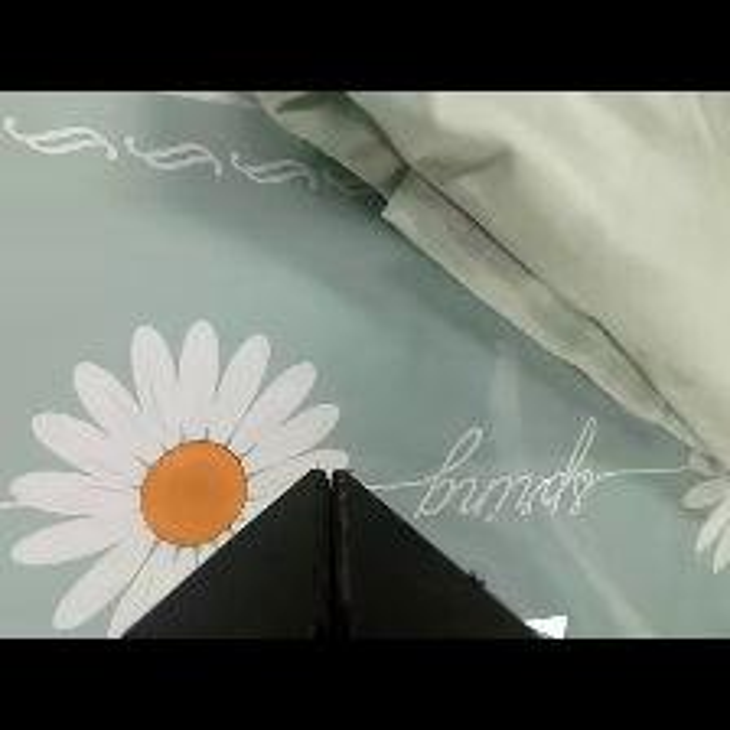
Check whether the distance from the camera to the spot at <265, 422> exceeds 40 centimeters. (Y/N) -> N
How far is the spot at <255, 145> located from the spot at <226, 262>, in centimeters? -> about 4.1 centimeters
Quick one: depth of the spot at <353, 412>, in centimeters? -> about 29.6 centimeters
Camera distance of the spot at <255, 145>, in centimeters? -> about 26.4 centimeters
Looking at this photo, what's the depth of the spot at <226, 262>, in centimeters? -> about 26.5 centimeters
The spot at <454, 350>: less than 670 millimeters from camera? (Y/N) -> Y
